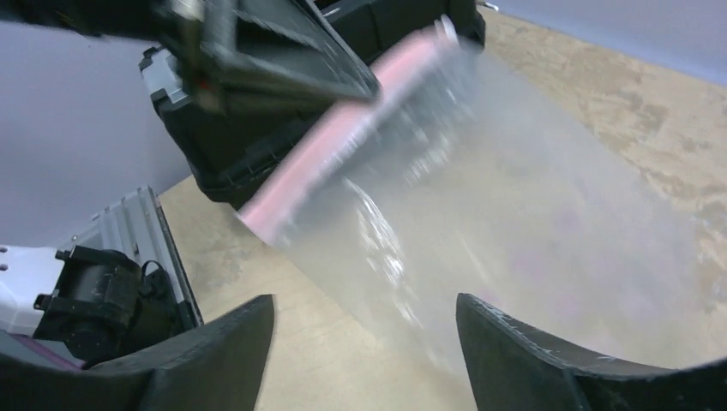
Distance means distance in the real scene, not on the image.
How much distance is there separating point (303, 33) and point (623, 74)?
538 mm

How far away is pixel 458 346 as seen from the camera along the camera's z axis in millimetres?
364

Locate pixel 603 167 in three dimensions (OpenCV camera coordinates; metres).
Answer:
(0.282, -0.052, 0.446)

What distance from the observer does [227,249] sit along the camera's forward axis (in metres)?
0.513

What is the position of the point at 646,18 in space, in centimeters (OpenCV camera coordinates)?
(39.7, -27.5, 52.7)

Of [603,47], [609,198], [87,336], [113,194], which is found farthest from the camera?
[113,194]

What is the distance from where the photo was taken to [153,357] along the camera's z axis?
0.077 metres

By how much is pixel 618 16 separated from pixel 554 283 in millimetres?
451

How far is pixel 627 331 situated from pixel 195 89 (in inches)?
15.55

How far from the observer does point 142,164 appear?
614 millimetres

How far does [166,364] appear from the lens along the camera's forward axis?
2.79 inches

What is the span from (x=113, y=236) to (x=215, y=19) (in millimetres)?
554

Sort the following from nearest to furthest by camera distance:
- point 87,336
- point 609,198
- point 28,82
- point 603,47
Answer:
point 87,336
point 609,198
point 28,82
point 603,47

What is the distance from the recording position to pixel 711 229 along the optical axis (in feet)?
1.218

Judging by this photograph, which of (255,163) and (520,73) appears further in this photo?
(520,73)

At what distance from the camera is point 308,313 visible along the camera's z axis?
42.5cm

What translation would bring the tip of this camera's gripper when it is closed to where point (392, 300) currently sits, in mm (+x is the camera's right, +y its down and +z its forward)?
(27, 63, 264)

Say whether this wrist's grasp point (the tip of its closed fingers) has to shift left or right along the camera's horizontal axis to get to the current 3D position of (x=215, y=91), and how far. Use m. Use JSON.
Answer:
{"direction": "left", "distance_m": 0.076}

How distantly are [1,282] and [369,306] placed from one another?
0.324 metres

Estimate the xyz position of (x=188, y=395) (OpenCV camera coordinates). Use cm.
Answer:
(-3.5, 3.6, 7.2)

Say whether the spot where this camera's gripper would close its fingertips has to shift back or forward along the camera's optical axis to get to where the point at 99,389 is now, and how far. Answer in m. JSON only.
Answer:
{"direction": "back", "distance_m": 0.098}

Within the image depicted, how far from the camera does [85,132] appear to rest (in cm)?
54.0

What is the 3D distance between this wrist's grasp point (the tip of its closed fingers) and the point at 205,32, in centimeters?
13.0

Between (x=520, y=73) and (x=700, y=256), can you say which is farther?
(x=520, y=73)

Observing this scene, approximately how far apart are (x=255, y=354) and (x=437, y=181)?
16.14 inches

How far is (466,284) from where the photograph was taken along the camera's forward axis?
40.0 centimetres
